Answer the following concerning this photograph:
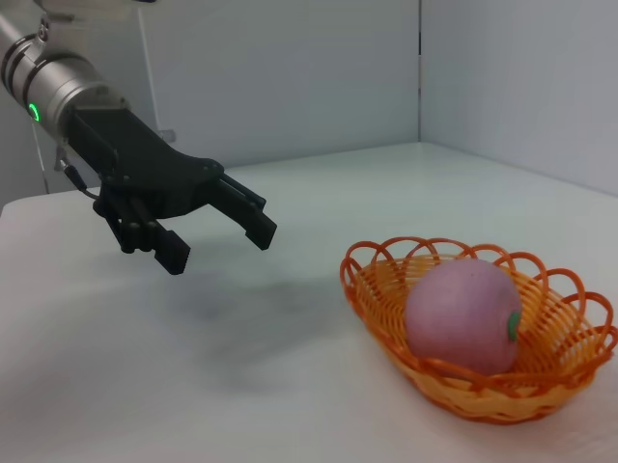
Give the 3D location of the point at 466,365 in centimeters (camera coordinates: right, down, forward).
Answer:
(7.4, 6.5, 28.9)

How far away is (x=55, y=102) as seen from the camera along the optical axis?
0.368 meters

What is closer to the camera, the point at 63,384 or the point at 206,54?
the point at 63,384

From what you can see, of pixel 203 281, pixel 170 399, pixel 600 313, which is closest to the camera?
pixel 170 399

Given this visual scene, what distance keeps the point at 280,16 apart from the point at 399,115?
0.235m

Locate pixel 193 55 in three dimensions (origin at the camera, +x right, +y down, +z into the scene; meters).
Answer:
(-0.162, -0.237, 0.782)

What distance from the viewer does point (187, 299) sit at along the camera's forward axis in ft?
1.414

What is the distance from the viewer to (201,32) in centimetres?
77.7

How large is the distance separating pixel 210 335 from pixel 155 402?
2.82 inches

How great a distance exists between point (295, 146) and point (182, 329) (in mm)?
520

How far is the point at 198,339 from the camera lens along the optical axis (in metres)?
0.374

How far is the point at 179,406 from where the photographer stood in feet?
1.012

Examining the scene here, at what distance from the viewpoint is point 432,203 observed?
61.7 centimetres

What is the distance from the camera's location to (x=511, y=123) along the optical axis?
72.7 cm

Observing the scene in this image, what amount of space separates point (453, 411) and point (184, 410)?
137 mm

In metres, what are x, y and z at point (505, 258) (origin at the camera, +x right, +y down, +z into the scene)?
(0.119, 0.016, 0.369)

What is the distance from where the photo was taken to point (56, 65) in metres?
0.378

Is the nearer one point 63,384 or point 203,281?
point 63,384

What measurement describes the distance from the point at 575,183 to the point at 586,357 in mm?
418

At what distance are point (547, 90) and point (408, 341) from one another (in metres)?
0.460

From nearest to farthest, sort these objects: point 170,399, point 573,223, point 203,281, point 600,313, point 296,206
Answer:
point 170,399 → point 600,313 → point 203,281 → point 573,223 → point 296,206

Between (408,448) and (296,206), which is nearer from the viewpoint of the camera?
(408,448)

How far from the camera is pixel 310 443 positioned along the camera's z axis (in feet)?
0.903
